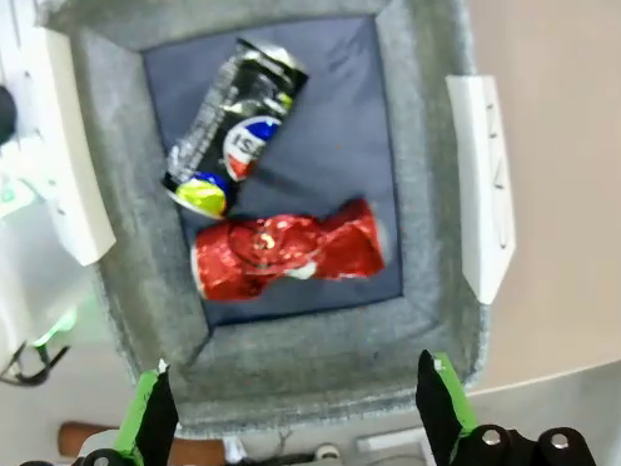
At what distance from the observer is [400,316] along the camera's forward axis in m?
0.315

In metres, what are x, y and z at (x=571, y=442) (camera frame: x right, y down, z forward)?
(0.062, 0.046, 0.086)

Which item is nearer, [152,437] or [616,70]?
[152,437]

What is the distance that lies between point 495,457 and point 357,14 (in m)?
0.246

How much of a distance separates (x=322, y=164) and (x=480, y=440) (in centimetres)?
21.5

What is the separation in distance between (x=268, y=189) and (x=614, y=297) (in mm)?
278

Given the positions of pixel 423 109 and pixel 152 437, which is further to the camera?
pixel 423 109

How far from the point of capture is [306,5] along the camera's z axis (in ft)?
0.834

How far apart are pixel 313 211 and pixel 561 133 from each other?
6.97 inches

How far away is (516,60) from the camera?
0.861 ft

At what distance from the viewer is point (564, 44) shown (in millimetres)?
254

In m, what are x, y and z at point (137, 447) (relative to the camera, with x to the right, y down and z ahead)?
(-0.043, 0.054, 0.100)

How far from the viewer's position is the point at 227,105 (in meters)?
0.269

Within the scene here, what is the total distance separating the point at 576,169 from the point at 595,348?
145 mm

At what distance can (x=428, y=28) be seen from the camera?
0.798 ft

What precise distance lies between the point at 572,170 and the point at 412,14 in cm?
14.8

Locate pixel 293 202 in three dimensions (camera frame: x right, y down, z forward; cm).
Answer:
(-1.1, -2.0, 29.5)

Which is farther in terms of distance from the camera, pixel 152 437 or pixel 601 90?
pixel 601 90

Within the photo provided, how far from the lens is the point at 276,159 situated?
28.7 cm

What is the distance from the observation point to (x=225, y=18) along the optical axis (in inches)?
10.18

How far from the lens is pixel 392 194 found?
291 mm
